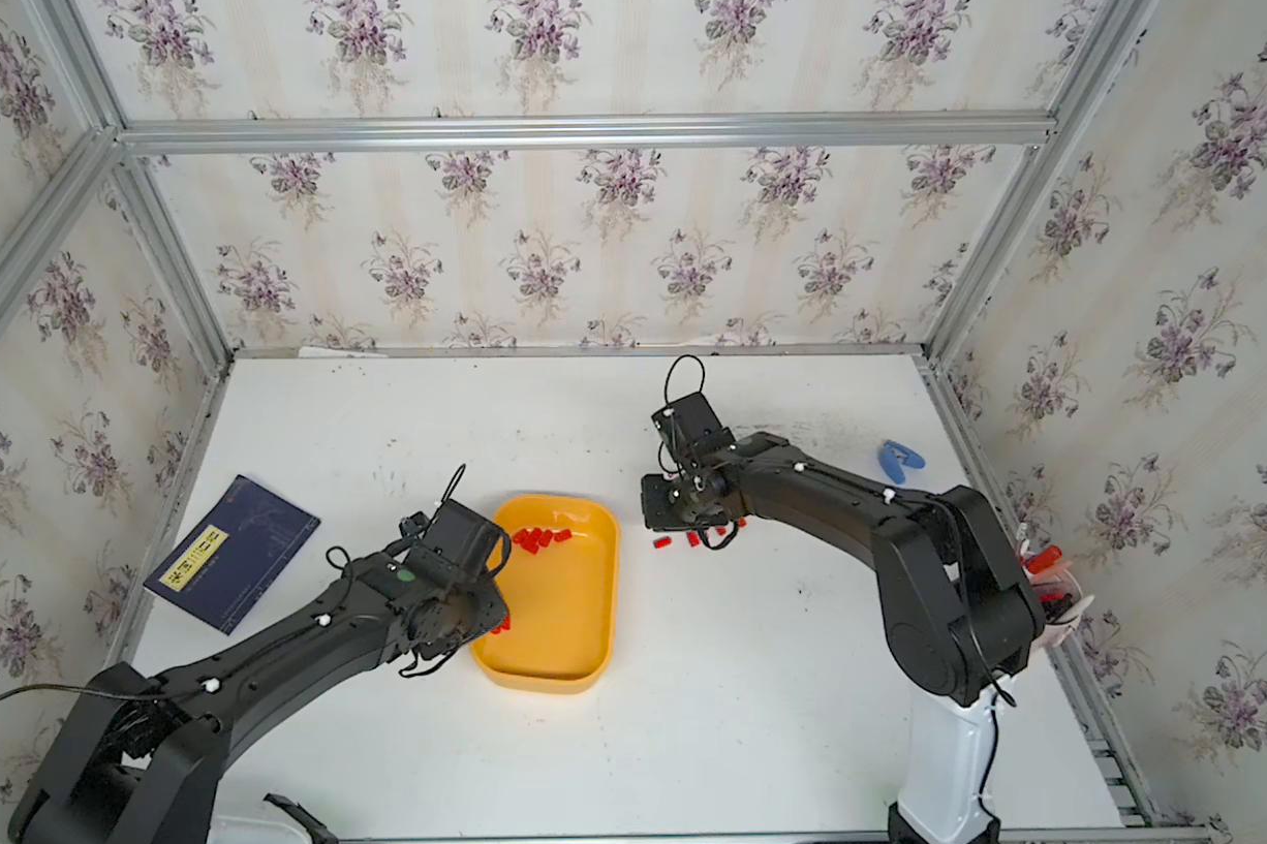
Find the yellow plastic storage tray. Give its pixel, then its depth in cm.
(562, 636), 91.2 cm
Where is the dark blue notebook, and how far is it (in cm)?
(239, 552), 98.2 cm
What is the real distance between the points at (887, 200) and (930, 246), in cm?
11.3
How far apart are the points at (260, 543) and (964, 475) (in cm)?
99.1
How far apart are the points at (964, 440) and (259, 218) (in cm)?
110.6
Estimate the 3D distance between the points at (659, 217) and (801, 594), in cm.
55.8
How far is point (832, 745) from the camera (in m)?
0.842
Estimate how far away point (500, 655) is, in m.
0.908
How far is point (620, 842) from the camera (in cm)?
78.1
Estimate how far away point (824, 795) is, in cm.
82.5
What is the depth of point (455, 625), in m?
0.715
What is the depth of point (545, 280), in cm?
117.6
